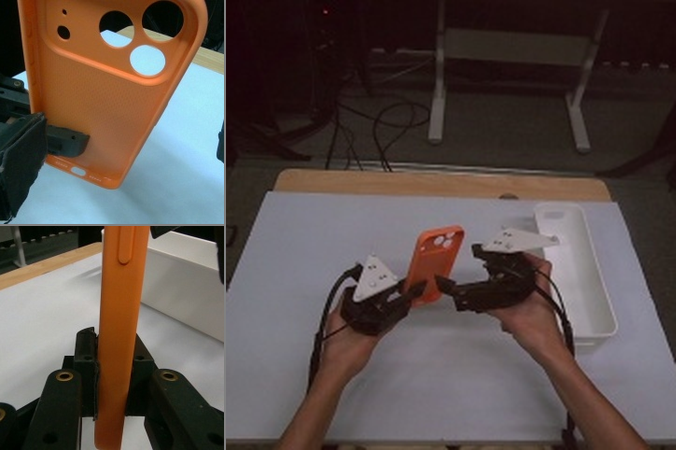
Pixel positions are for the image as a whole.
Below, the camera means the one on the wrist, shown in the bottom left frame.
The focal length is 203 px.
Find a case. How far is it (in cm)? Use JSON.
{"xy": [118, 310], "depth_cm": 6.6}
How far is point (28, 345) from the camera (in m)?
0.275
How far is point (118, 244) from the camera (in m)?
0.058
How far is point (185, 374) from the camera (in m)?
0.247
